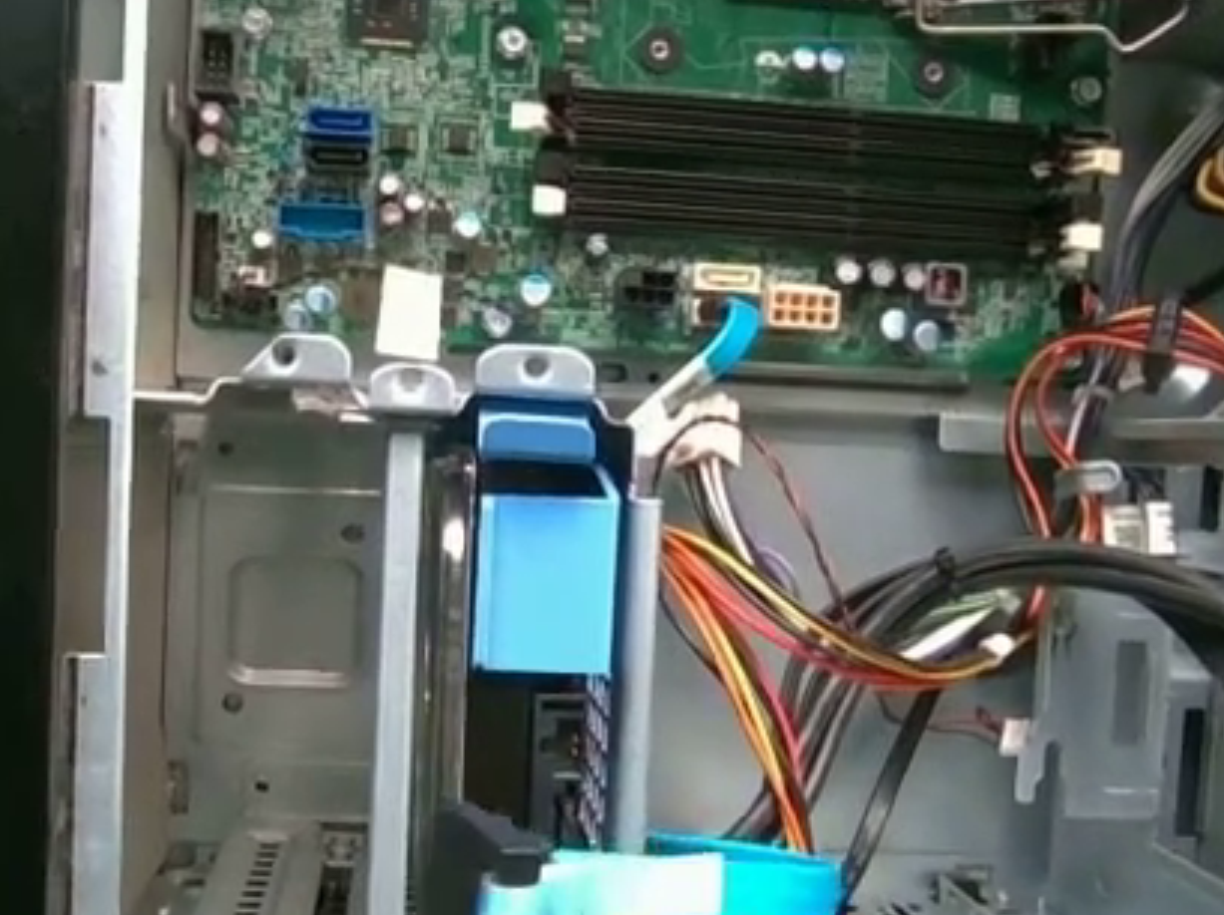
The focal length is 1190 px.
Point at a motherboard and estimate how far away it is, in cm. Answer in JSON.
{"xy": [561, 40], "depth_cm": 31.2}
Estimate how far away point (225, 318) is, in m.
0.31
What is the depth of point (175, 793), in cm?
32.6
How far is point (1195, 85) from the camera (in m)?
0.34
